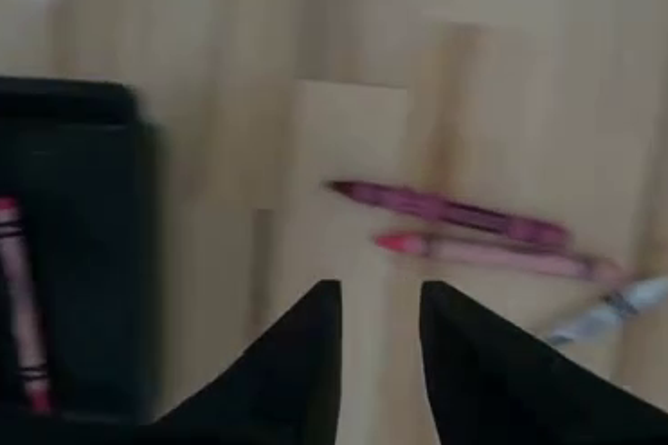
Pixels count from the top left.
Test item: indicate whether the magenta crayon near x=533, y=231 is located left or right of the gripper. Right
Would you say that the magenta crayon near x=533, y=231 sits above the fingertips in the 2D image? Yes
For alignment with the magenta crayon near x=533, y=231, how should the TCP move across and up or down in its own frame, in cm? Right 6.3 cm; down 2.8 cm
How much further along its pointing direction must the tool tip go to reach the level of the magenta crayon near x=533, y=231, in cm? 10.6 cm
